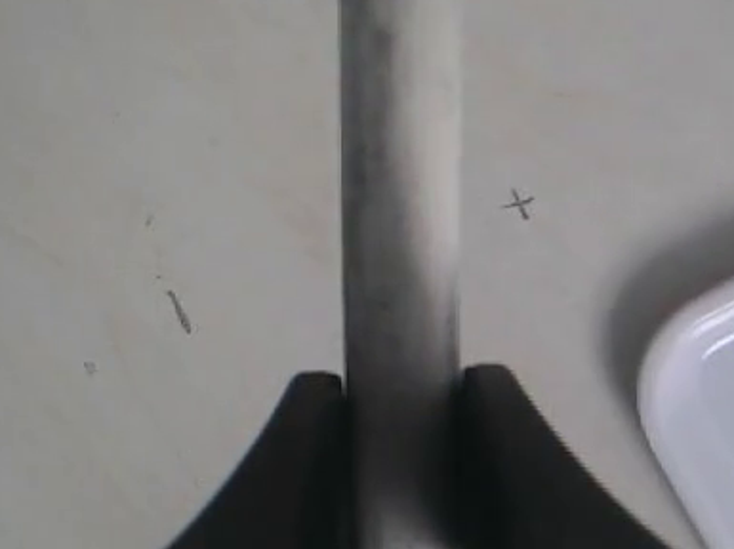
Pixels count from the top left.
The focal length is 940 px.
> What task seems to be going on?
The gripper seems to be holding or grasping a grey, bar-like object.
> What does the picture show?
A grey, bar-like object sits between two dark gripper fingers above a pale, marked surface, with the rounded edge of a white object at the right.
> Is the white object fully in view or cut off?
Cut off by the frame
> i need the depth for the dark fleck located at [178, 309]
284 millimetres
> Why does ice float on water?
Ice is less dense than liquid water.
